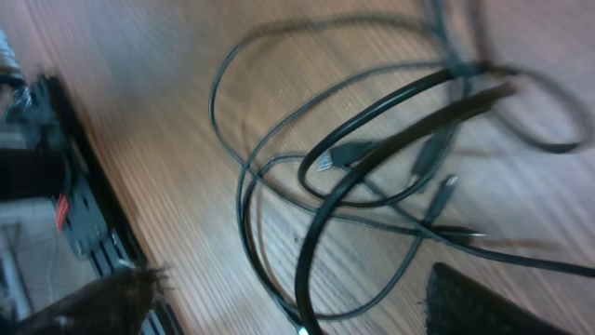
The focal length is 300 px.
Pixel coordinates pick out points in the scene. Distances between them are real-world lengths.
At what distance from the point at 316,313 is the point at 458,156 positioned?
16.6 cm

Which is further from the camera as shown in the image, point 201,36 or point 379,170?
point 201,36

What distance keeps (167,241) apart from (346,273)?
19.5 centimetres

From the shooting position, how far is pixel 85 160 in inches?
13.98

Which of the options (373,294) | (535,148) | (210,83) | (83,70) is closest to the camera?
(535,148)

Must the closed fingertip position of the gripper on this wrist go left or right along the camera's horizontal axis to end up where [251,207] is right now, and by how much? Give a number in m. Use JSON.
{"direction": "left", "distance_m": 0.040}

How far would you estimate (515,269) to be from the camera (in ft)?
0.64

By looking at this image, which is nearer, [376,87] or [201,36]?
[376,87]

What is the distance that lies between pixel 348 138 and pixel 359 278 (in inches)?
4.38

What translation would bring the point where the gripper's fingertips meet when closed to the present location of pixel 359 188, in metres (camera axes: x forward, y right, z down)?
(0.144, 0.051, -0.017)

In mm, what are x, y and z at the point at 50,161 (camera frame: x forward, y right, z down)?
(327, -267, -5)

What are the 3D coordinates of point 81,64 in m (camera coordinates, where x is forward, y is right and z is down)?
(0.390, -0.279, -0.133)

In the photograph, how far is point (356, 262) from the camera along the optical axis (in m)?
0.24

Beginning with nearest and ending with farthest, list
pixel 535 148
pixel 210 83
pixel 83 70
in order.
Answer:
1. pixel 535 148
2. pixel 210 83
3. pixel 83 70

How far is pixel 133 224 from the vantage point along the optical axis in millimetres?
344

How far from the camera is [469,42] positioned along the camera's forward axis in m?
0.21

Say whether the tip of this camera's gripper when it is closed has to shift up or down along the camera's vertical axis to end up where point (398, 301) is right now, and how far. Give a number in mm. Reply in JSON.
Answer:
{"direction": "down", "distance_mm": 66}

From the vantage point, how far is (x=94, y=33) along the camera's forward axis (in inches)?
14.98

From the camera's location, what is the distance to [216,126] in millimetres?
296

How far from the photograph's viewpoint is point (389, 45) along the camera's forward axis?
0.23 metres

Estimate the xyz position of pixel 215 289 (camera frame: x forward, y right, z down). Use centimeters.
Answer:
(29.5, -7.8, 12.1)

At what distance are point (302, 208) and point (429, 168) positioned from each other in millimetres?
105

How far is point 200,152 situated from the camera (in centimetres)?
30.5

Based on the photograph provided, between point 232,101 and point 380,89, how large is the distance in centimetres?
13.8

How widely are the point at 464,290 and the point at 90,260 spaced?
39.1cm

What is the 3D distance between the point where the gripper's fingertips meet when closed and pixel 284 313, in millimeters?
192
